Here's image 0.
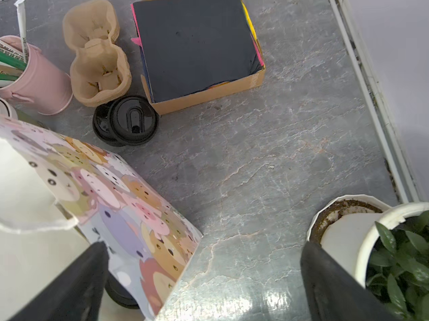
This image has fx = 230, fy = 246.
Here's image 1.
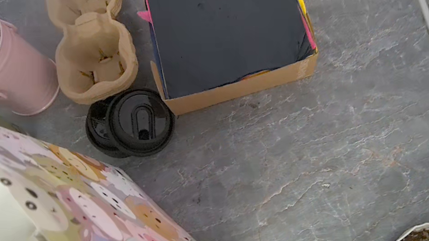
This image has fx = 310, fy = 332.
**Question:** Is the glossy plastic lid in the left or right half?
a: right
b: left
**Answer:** b: left

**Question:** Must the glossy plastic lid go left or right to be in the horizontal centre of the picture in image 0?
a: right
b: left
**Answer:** a: right

